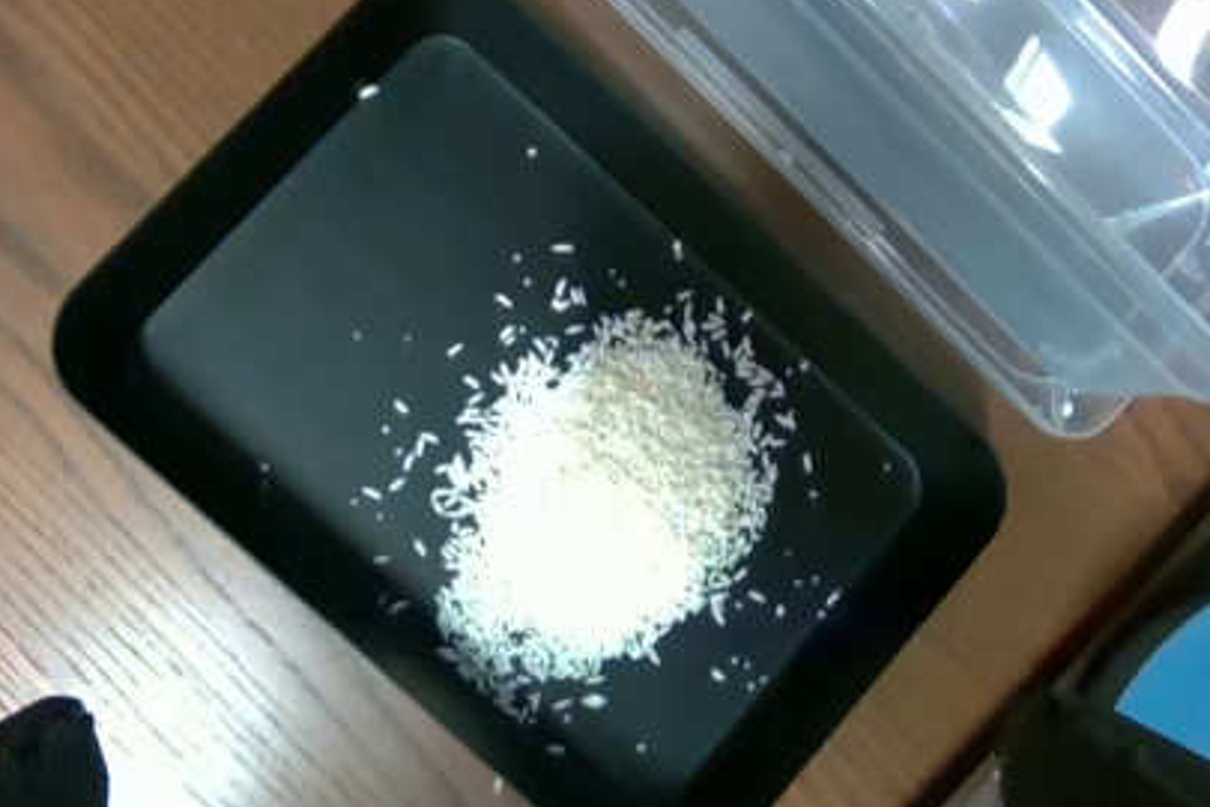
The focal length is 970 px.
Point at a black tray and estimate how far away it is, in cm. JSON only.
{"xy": [437, 156], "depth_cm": 34.8}
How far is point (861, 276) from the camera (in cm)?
36.2
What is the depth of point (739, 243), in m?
0.351
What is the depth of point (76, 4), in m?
0.340
